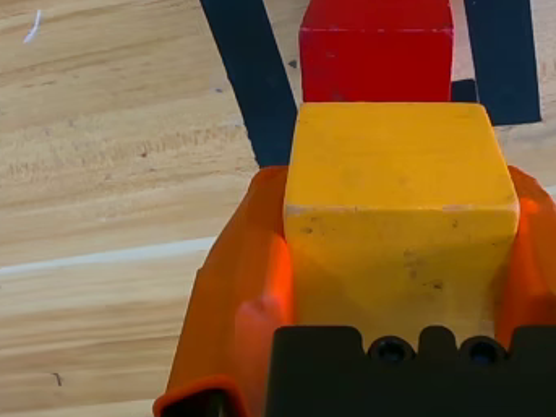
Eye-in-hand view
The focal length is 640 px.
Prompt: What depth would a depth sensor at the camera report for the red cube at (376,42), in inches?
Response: 6.2 in

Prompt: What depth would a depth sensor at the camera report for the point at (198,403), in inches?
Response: 3.7 in

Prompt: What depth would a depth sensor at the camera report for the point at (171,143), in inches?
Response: 9.4 in

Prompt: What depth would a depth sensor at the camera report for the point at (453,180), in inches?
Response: 4.5 in

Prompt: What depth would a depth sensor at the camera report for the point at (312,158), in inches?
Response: 4.8 in

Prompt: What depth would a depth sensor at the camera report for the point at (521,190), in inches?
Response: 4.8 in

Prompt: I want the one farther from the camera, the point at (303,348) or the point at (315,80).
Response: the point at (315,80)

